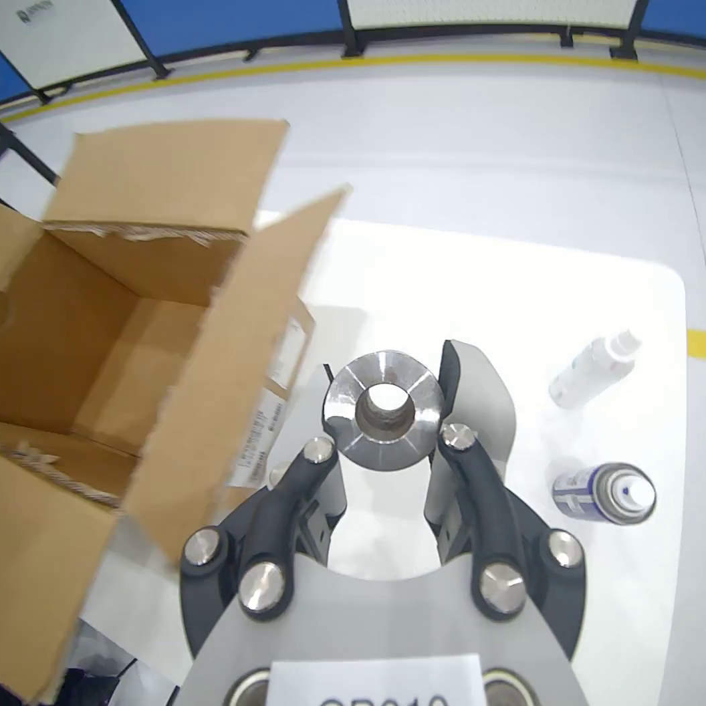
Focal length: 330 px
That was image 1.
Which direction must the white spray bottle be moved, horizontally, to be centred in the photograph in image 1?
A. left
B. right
A
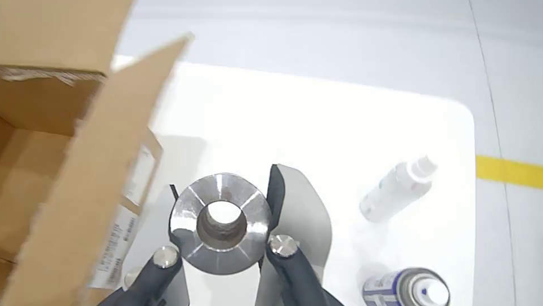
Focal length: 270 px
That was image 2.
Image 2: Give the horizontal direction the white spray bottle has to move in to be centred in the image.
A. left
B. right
A
